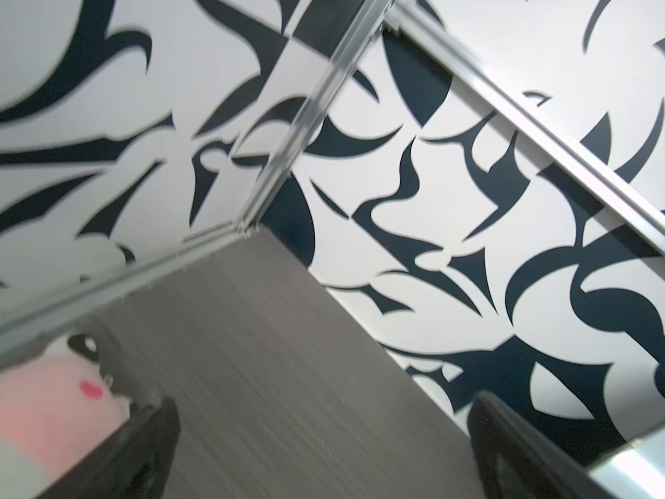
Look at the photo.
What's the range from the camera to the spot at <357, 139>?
526 mm
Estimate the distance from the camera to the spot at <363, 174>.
541 mm
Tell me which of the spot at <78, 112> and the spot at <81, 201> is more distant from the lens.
the spot at <81, 201>
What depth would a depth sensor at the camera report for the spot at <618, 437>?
554 mm
